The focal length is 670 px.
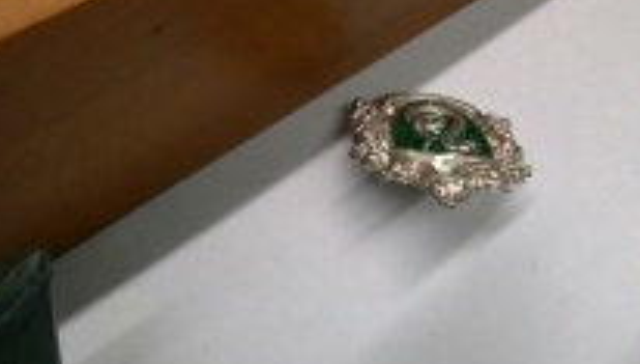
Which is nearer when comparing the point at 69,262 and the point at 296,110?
the point at 69,262

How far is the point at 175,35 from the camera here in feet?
0.325

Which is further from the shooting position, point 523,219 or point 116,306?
point 523,219

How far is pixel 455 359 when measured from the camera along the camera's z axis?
11.6 centimetres

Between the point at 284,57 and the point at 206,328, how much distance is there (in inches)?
2.01

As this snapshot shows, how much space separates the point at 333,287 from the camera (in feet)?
0.398

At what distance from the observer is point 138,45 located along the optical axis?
95 mm

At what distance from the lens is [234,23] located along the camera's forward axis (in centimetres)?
10.8

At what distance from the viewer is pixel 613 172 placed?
0.476ft

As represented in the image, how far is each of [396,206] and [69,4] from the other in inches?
2.88

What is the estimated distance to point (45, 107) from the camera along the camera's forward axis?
0.296 ft

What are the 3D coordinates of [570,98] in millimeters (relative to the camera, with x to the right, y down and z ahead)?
(56, -19, 156)

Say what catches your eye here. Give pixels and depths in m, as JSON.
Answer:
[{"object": "brooch", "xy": [436, 147], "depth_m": 0.127}]

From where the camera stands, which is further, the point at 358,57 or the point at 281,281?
the point at 358,57

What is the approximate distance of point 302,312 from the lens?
4.64 inches

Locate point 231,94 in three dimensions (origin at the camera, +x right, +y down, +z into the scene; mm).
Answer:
(-16, -15, 122)
